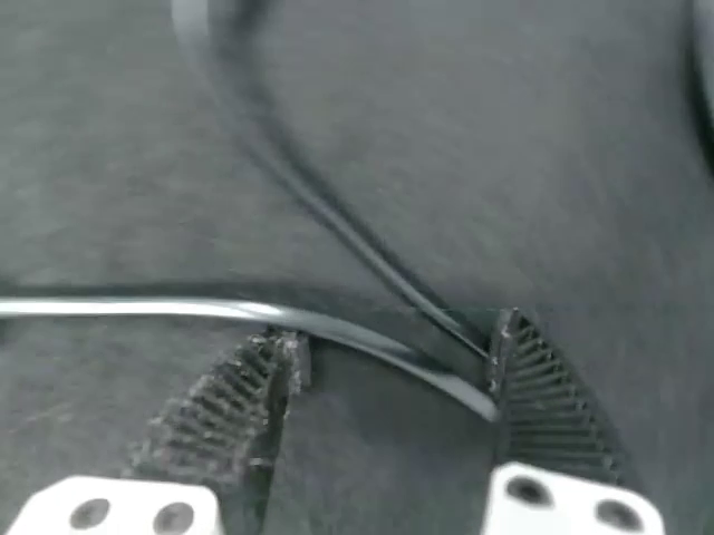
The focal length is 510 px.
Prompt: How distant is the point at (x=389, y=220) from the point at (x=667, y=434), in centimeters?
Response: Approximately 9.7 centimeters.

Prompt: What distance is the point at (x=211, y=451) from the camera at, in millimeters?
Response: Approximately 85 millimeters.

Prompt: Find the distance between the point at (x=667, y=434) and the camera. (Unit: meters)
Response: Its depth is about 0.137 meters.

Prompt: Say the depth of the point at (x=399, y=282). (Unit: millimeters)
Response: Somewhere near 124 millimeters.

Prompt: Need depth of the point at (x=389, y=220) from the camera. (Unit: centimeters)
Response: Close to 12.1 centimeters.

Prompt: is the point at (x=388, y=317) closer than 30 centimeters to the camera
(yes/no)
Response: yes

